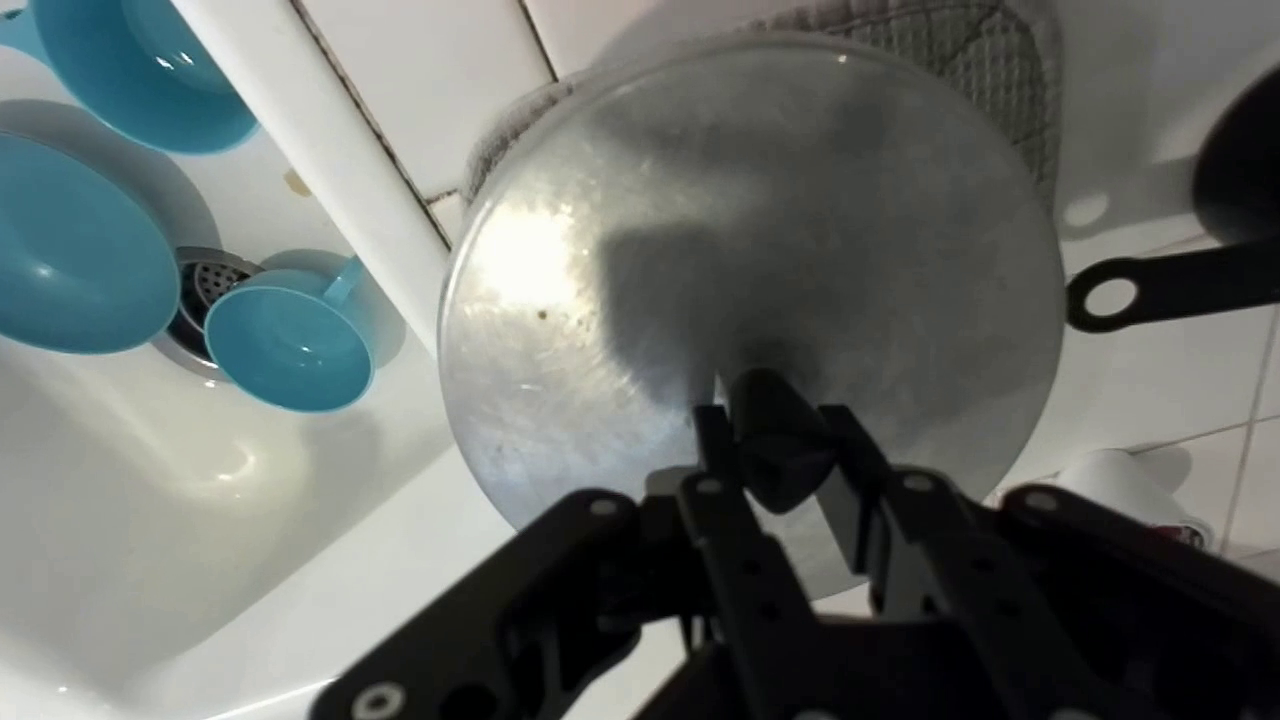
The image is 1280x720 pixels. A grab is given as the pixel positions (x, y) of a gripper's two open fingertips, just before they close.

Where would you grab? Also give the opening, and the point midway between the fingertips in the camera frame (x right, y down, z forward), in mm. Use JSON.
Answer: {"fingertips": [[277, 257], [296, 310]], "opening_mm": 40, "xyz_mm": [-213, -48, 437]}

